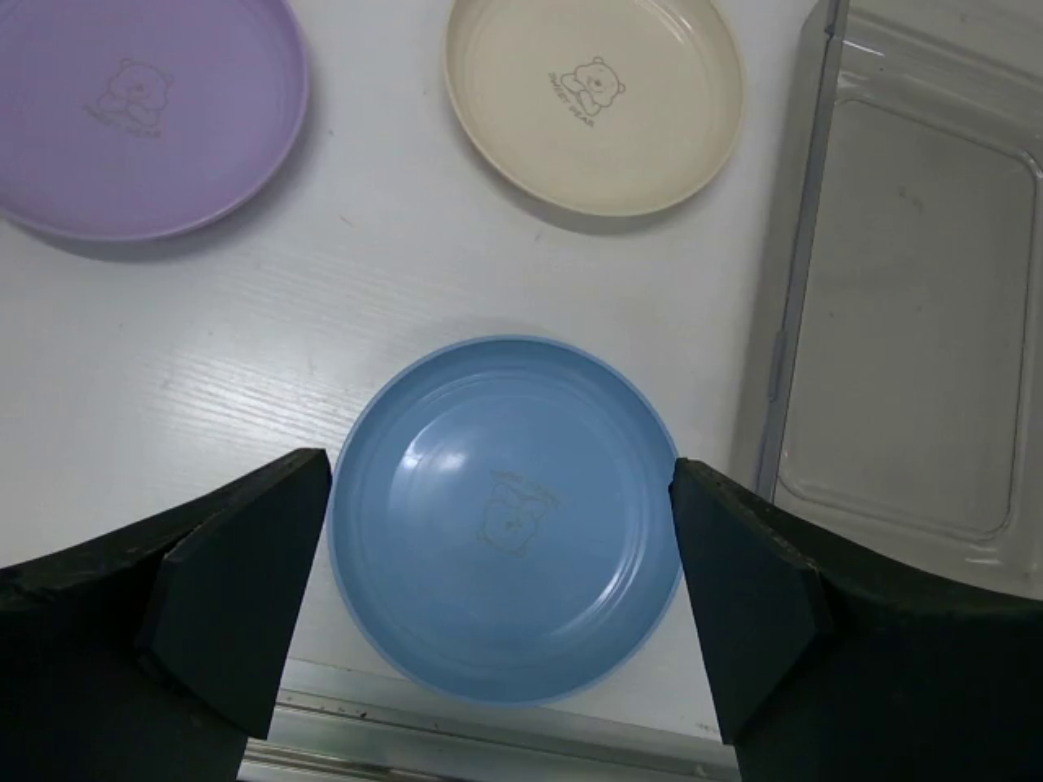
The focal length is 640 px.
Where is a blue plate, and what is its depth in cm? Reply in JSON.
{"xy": [501, 525], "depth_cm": 36.3}
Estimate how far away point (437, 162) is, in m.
0.392
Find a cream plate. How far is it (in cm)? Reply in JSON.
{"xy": [603, 105], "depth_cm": 41.7}
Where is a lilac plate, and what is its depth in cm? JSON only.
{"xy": [150, 113], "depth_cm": 36.2}
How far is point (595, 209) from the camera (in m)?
0.399
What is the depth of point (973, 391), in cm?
44.1
